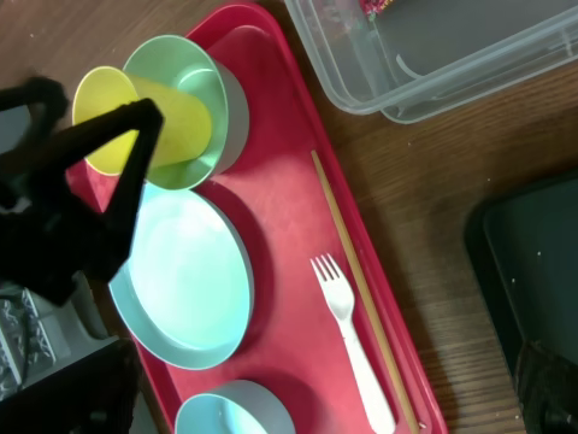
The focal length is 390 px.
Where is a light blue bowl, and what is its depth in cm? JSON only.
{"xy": [239, 397], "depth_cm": 34.3}
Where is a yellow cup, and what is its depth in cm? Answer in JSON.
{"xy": [110, 88], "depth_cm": 28.7}
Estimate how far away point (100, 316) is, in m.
0.454
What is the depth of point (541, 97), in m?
0.241
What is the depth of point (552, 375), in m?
0.080
